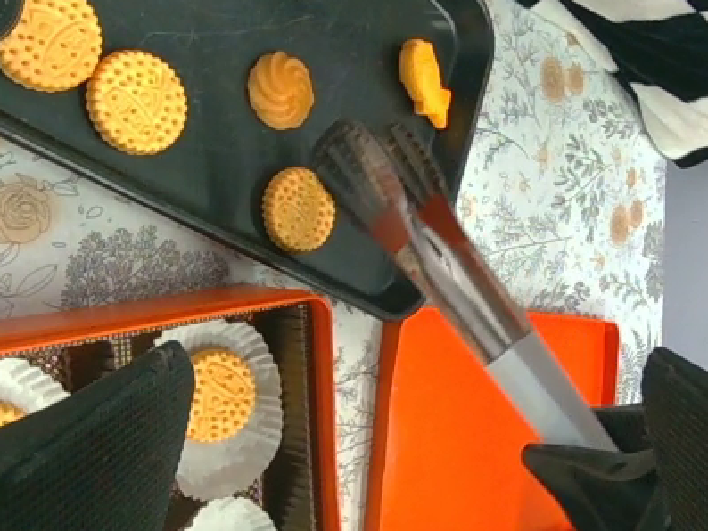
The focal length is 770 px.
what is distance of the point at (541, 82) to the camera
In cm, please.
About 63.3 centimetres.

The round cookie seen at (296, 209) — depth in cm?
About 43.7 centimetres.

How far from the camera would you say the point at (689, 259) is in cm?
About 87.9 centimetres.

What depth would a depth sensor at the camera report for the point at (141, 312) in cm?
About 33.8 centimetres.

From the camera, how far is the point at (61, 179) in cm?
About 35.6 centimetres.

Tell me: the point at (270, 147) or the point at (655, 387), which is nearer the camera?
The point at (655, 387).

